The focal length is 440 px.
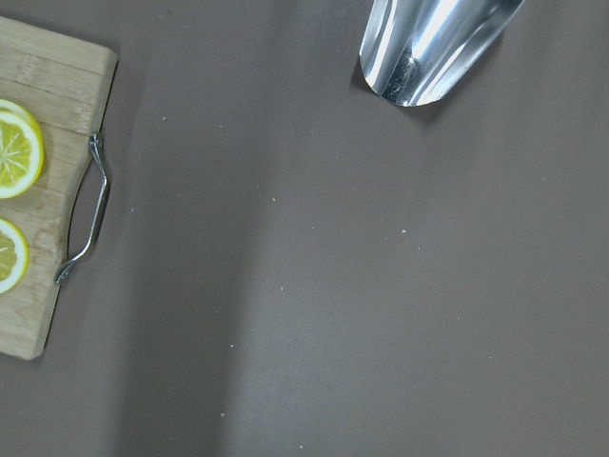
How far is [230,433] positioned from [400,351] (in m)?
0.148

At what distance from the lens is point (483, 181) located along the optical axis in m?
0.334

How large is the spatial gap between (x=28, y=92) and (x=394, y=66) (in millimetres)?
264

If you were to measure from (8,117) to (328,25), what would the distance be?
236 mm

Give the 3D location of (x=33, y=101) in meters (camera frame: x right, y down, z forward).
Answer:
(-0.196, -0.091, 0.316)

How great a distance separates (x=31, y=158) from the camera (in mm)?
303

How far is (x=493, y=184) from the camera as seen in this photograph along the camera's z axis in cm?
33.4

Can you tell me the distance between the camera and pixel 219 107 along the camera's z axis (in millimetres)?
332

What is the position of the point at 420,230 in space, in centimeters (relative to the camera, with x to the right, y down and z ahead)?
(8.8, 0.3, 33.7)

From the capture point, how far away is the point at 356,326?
0.342m

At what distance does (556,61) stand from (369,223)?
0.184 metres

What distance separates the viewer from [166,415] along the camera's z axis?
347 mm

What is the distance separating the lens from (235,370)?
345 mm

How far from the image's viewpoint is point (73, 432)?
0.348 m

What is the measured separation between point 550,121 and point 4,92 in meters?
0.403

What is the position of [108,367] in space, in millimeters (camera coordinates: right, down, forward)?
(-155, 111, 345)

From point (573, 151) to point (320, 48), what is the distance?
0.678 feet

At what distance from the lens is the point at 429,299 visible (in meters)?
0.340
